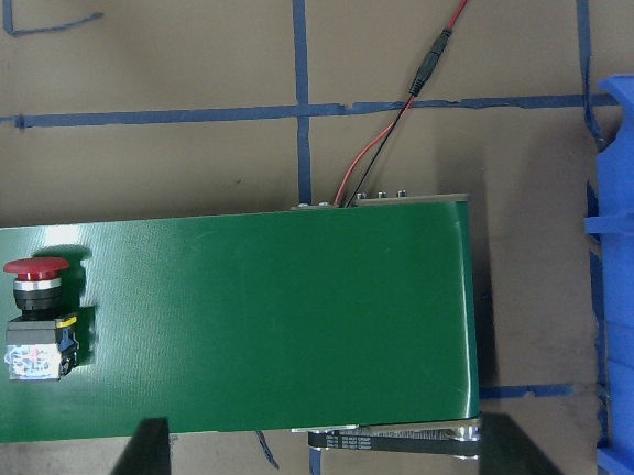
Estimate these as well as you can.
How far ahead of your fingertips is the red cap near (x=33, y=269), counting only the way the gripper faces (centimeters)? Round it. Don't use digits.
eighteen centimetres

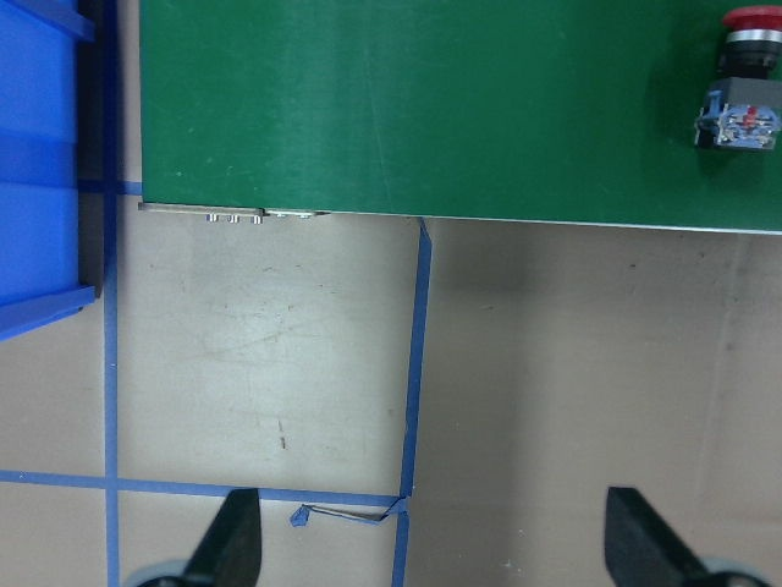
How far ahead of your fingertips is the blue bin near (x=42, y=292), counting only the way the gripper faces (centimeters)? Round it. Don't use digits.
twenty-three centimetres

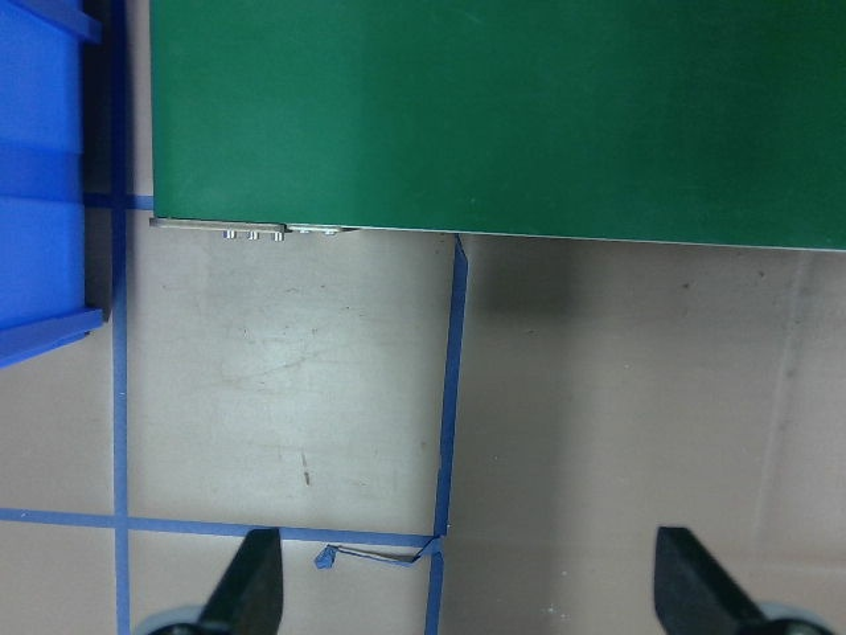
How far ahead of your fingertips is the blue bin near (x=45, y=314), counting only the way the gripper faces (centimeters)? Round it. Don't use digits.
twenty-three centimetres

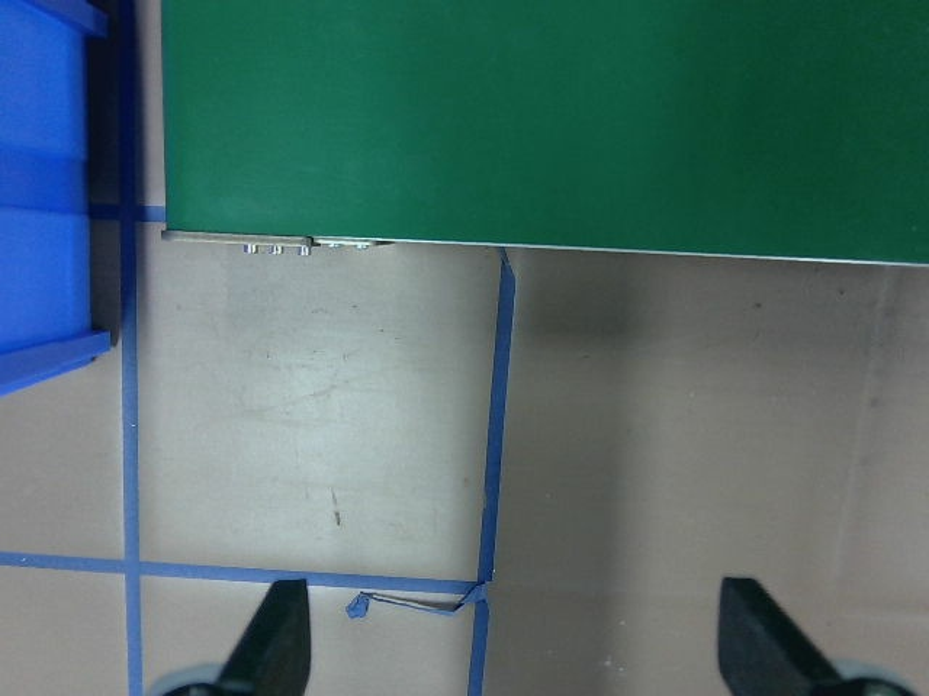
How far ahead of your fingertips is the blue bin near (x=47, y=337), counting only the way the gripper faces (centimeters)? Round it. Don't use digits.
twenty-two centimetres

